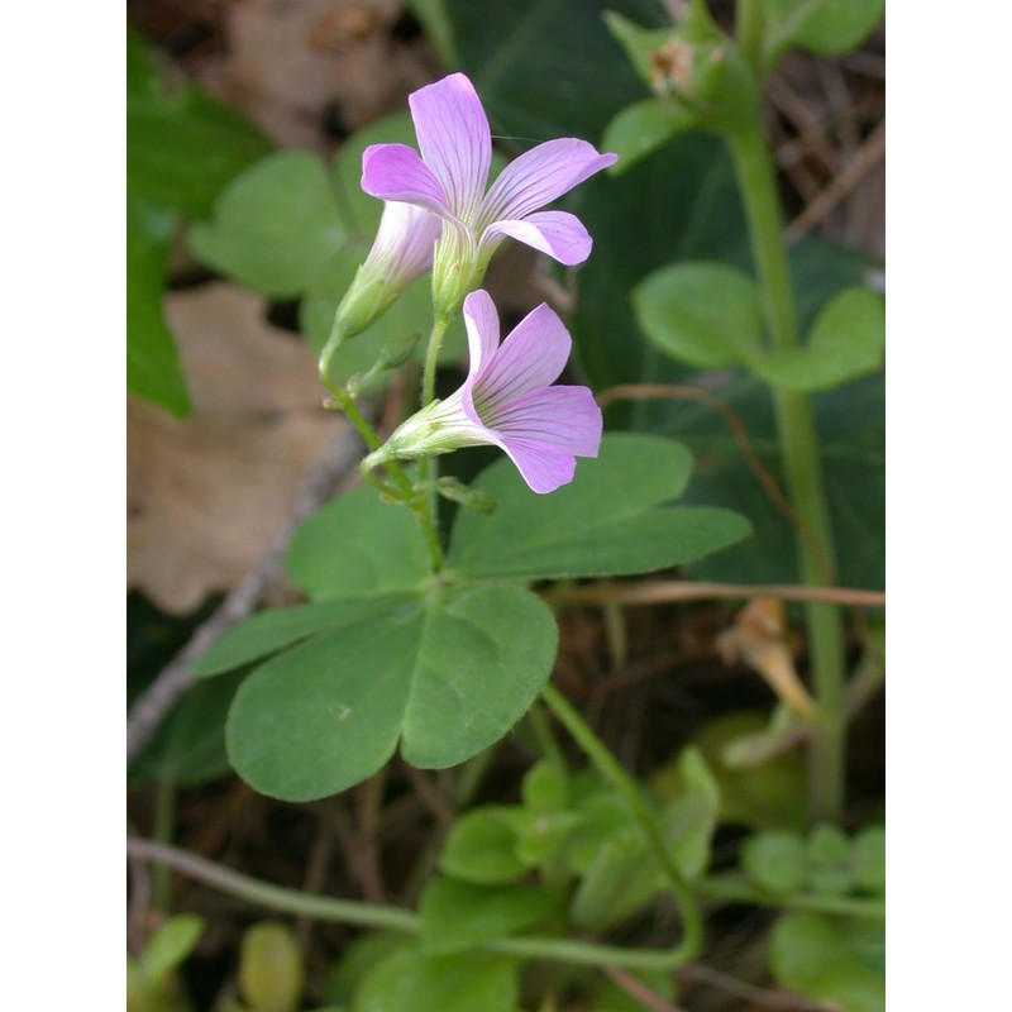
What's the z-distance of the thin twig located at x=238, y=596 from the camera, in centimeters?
17.6cm
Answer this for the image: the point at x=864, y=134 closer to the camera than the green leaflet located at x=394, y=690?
no
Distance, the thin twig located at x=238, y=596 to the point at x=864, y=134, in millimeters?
95mm
